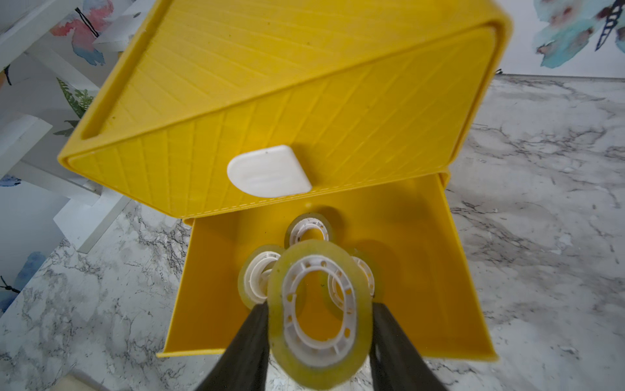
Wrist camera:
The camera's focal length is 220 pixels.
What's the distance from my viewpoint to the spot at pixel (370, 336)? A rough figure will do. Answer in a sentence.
The camera sees the spot at pixel (370, 336) at a depth of 8 cm.

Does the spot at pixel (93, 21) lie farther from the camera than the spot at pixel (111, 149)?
Yes

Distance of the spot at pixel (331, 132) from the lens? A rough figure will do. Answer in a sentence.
The distance from the camera to the spot at pixel (331, 132) is 9 cm.

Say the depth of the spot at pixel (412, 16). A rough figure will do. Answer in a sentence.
Measured from the camera, the spot at pixel (412, 16) is 7 cm away.

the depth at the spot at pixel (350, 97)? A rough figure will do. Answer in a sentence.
From where the picture was taken, the spot at pixel (350, 97) is about 8 cm away.

